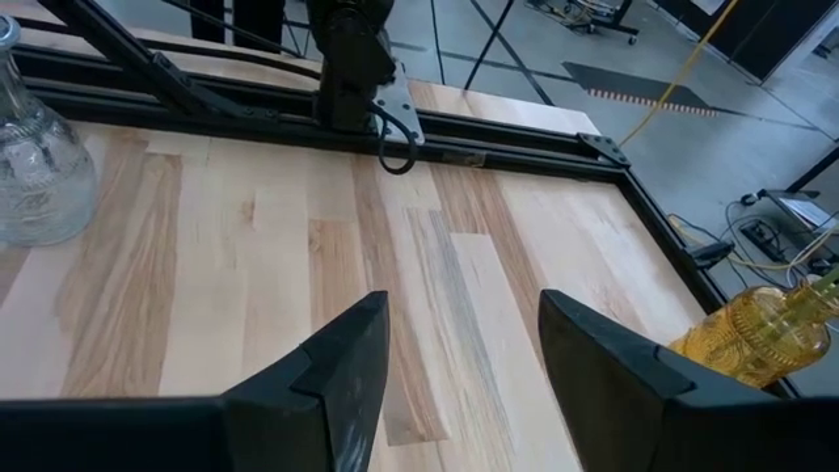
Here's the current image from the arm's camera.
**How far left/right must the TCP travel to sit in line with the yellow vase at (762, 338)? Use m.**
0.244 m right

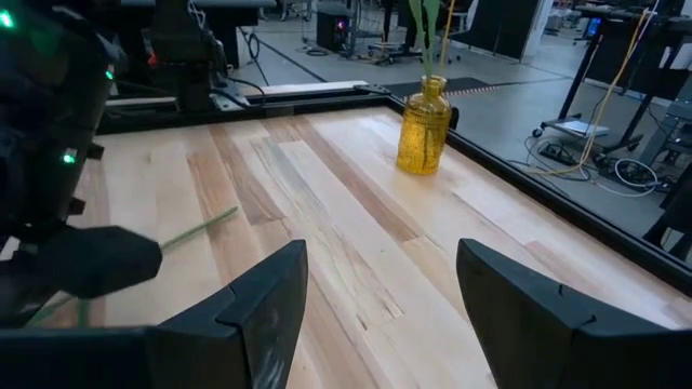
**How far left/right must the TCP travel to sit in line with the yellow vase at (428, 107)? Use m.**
0.093 m right

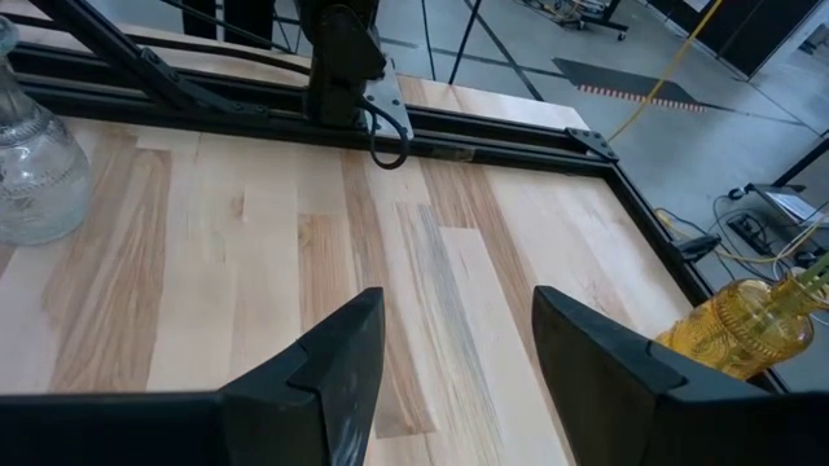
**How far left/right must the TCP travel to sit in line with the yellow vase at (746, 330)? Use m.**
0.239 m right

